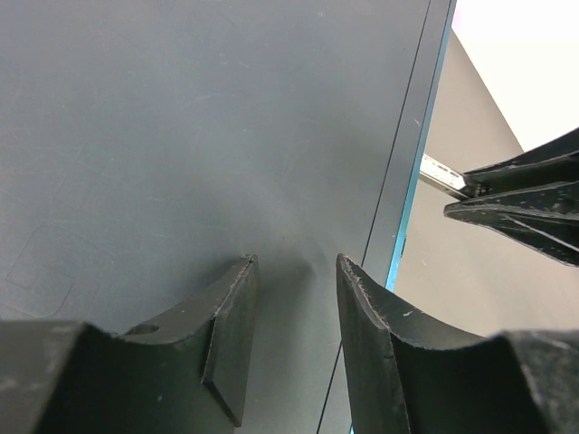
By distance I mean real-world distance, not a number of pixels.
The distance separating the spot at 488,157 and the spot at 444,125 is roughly 10.6 centimeters.
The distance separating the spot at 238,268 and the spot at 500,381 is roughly 10.0 centimeters.
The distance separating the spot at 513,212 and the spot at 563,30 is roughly 64.1 centimeters.
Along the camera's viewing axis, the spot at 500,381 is 3.5 centimeters out.
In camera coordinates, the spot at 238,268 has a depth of 12.6 centimeters.
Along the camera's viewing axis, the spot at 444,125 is 64.1 centimeters out.
